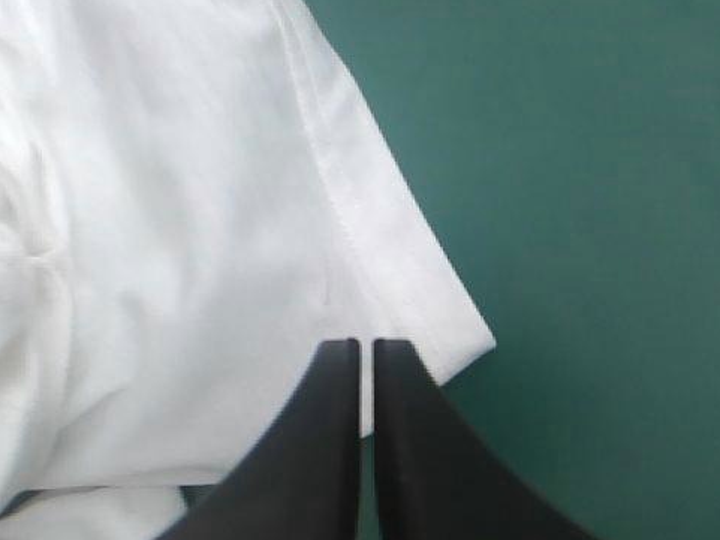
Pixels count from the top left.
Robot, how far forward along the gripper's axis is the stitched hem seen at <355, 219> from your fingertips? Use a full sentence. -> The approach depth from the fingertips to the stitched hem seen at <355, 219> is about 9.2cm.
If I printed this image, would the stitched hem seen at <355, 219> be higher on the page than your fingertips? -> Yes.
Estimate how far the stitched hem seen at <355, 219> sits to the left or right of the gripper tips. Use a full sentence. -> Compared with the fingertips, the stitched hem seen at <355, 219> sits off to the side by 0.1cm left.
